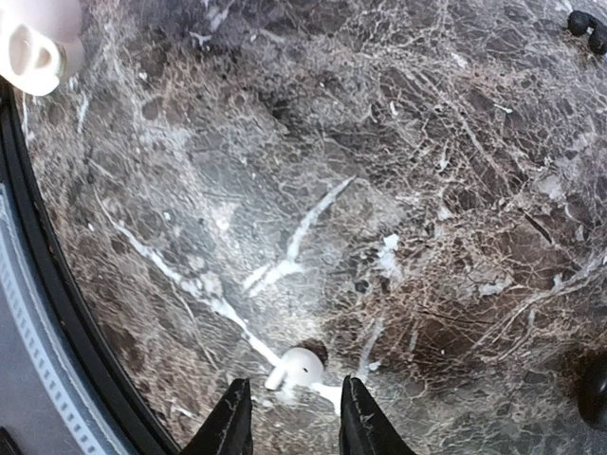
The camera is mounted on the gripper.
[request] What is the depth value of the spot at pixel column 472, row 410, in millimeters? A rough figure will do. Return JSON.
[reply] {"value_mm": 115}
[request] what's the real distance the spot at pixel column 472, row 410 to the spot at pixel column 88, row 336
(Unit: millimeters) A rough figure will do. Return JSON.
[reply] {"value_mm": 239}
[request] Nearer to camera: the spot at pixel column 450, row 403, or the spot at pixel column 88, row 336? Return JSON.
[reply] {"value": "spot at pixel column 450, row 403"}
[request] farther from camera: the spot at pixel column 14, row 219 than the spot at pixel column 303, row 229? Return JSON.
[reply] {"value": true}
